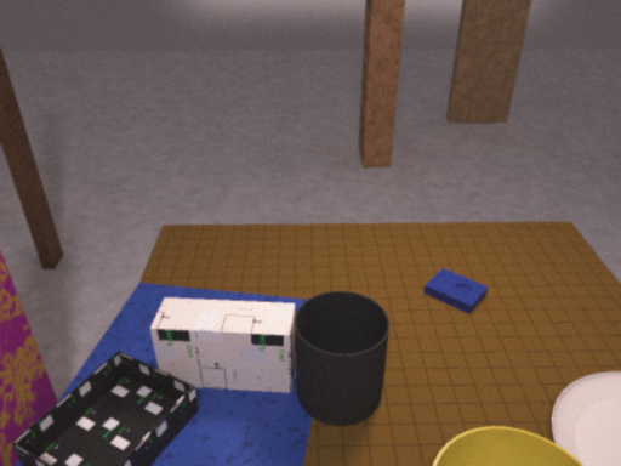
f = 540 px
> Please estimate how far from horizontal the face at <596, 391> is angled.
24°
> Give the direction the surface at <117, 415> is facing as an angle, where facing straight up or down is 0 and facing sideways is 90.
0°
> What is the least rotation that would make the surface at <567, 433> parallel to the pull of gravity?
67°
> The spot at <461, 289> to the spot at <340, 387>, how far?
33 centimeters
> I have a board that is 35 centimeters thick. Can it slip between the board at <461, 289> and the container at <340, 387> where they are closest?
nope
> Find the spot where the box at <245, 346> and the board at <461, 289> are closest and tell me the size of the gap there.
25 centimeters
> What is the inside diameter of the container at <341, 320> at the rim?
11 centimeters
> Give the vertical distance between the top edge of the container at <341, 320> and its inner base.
12 centimeters
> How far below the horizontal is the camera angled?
33°
